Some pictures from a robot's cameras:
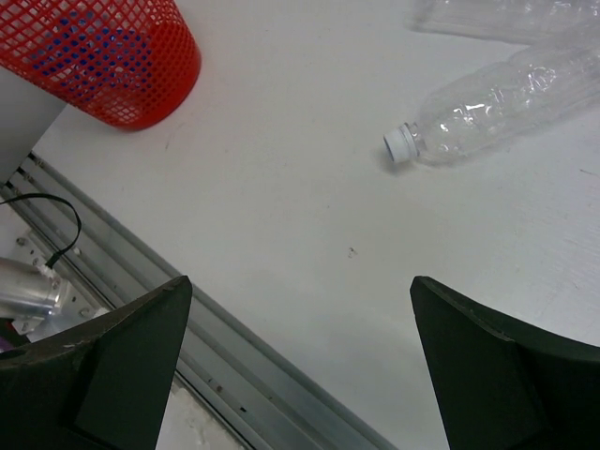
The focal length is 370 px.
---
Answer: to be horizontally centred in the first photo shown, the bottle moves left.
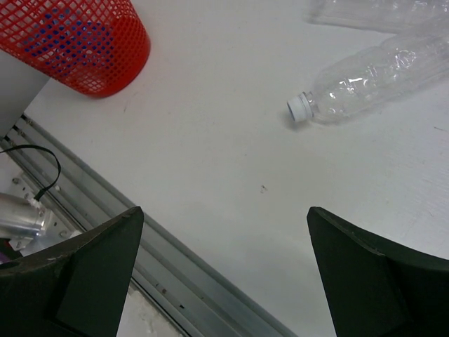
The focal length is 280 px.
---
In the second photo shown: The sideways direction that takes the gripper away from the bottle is left.
